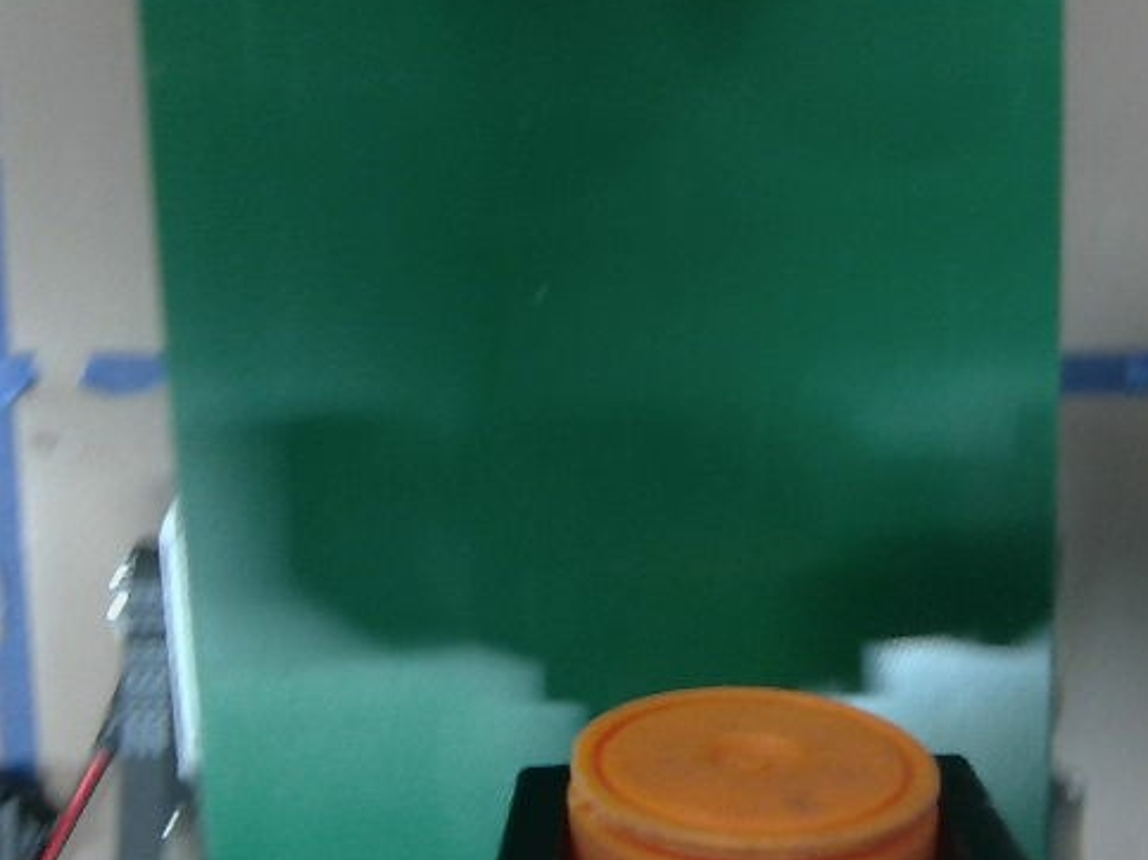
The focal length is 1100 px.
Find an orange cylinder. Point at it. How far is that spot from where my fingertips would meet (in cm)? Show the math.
Where the fingertips would meet: at (738, 824), depth ≈ 16.0 cm
Orange cylinder: at (754, 827), depth ≈ 12.6 cm
Ahead = object depth - fingertip depth = 12.6 - 16.0 = -3.4 cm
Right of the fingertips ≈ -0.1 cm
Down from the fingertips ≈ -1.2 cm
Straight-line distance = √(ahead² + right² + down²) = √((-3.4)² + (-0.1)² + (-1.2)²) = 3.6 cm
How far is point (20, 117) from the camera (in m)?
0.25
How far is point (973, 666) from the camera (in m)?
0.19
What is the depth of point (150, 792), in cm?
21.3
